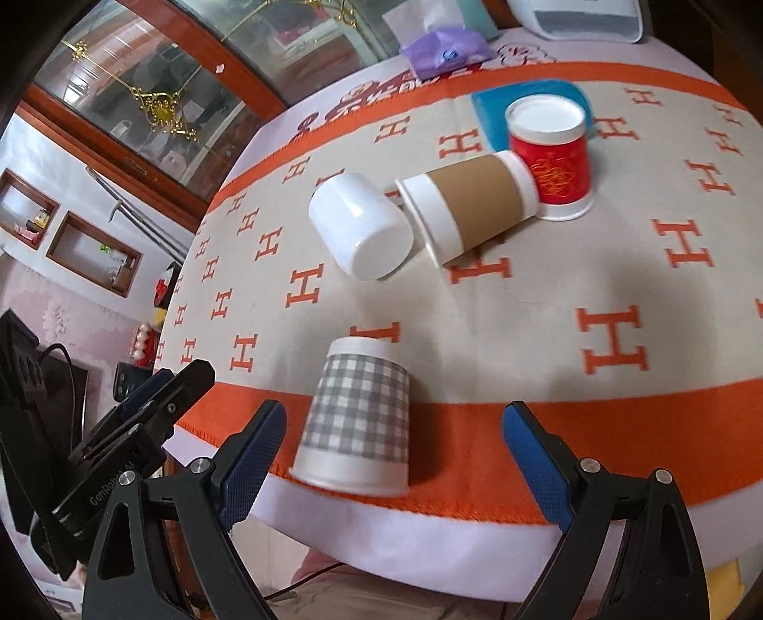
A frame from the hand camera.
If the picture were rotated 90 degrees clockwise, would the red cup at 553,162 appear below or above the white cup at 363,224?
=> below
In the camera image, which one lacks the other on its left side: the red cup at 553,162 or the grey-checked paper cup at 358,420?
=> the grey-checked paper cup
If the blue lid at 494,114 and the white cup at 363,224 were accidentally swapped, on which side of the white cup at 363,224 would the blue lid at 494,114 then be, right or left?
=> left
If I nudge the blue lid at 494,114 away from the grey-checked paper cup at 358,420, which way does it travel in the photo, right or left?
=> right
